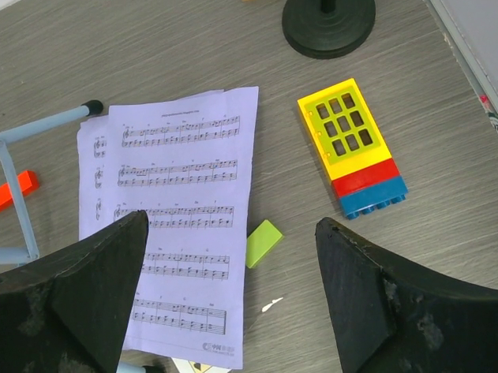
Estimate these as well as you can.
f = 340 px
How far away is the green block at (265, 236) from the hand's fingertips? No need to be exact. 9 inches
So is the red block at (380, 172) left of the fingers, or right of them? right
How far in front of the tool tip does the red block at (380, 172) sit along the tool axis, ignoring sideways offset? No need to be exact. 6 inches
